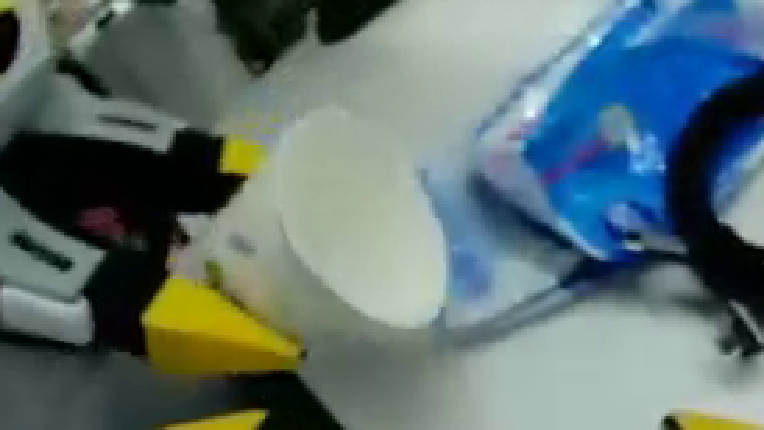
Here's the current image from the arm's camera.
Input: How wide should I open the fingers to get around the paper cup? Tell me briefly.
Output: Something like 67 millimetres.
